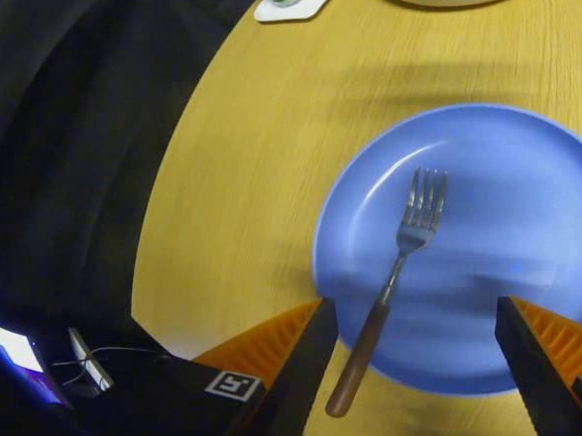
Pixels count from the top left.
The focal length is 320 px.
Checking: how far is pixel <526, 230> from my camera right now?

~15.6cm.

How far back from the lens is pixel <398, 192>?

~20.7cm.

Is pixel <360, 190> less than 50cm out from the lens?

Yes.

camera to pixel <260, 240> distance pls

~28.4cm.

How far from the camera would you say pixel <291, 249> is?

~26.3cm.

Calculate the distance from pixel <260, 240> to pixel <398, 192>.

~13.1cm.

